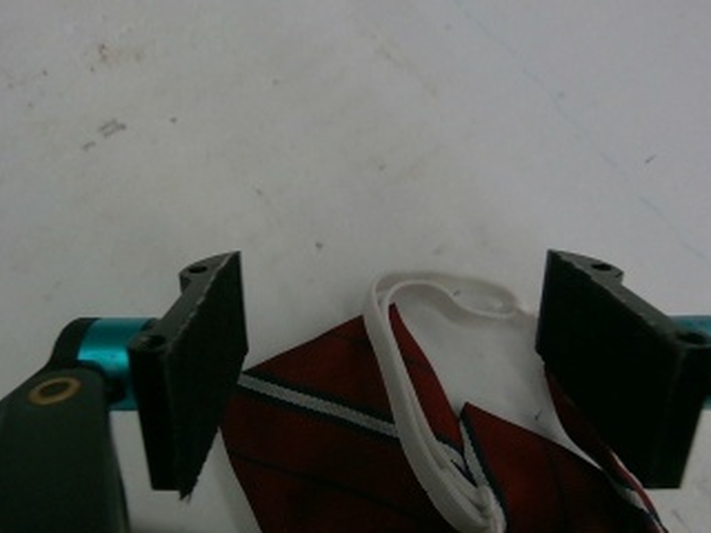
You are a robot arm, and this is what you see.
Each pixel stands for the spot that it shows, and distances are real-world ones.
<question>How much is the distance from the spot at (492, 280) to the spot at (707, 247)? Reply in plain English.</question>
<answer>That's roughly 8.2 cm.</answer>
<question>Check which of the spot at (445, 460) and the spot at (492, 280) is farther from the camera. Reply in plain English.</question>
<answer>The spot at (492, 280) is the more distant one.</answer>
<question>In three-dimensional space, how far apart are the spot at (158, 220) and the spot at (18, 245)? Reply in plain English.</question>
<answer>approx 4.4 cm</answer>
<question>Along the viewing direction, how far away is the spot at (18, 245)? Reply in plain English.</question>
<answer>Roughly 14.8 cm.</answer>
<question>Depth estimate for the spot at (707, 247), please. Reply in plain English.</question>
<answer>The depth is 16.3 cm.</answer>
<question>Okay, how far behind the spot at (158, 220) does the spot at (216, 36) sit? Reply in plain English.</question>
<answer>Estimated 2.4 cm.</answer>
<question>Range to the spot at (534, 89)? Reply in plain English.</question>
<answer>Around 17.9 cm.</answer>
